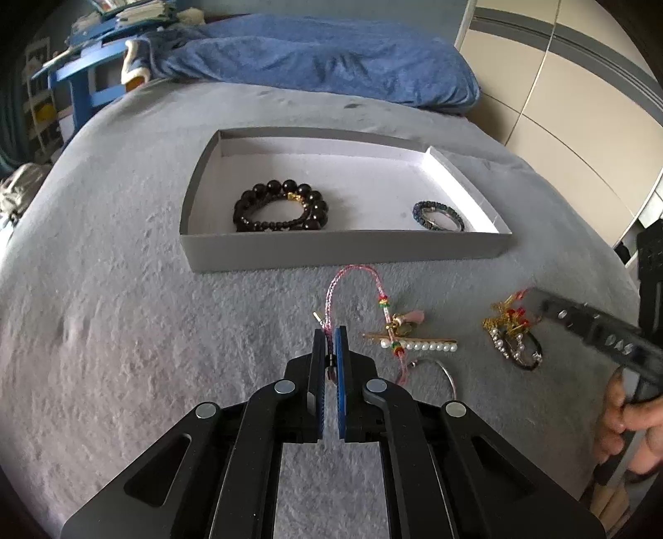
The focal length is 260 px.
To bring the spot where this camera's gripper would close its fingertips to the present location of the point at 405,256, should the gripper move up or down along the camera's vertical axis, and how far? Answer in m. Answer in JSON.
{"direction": "up", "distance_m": 0.049}

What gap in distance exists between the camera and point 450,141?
522 millimetres

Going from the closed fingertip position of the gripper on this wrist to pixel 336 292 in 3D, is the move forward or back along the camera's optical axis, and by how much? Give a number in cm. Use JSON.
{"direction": "forward", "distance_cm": 4.1}

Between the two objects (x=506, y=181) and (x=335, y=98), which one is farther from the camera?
(x=335, y=98)

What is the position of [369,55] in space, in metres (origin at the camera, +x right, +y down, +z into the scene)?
(0.144, -0.842, 0.711)

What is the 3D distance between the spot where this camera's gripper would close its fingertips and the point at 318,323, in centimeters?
2.6

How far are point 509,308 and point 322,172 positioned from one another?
0.775 ft

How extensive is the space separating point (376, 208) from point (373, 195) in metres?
0.025

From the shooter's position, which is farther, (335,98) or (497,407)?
(335,98)

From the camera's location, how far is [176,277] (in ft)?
0.505

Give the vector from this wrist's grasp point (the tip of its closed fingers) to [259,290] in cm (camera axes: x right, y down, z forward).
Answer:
(-4.7, -2.4, 3.1)

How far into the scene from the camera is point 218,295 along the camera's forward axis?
0.502 feet

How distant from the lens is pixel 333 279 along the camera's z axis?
0.179 m

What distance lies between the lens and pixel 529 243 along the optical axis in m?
0.283

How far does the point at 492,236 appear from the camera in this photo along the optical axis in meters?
0.201

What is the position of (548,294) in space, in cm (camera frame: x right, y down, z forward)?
(16.5, 1.6, 14.2)

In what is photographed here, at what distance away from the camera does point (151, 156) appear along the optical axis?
0.829 feet

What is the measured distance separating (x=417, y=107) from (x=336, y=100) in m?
0.399

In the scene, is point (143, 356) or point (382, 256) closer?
point (143, 356)

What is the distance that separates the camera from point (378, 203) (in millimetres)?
249

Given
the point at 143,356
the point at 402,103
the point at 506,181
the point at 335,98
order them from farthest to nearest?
1. the point at 402,103
2. the point at 335,98
3. the point at 506,181
4. the point at 143,356

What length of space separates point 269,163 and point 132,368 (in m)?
0.244

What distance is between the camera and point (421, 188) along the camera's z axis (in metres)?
0.290

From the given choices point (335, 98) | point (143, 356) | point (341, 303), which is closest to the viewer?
point (143, 356)

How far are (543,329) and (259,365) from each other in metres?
0.257

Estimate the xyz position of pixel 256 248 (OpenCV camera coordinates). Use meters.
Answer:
(-0.046, -0.016, 0.153)

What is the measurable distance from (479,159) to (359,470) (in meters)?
0.636
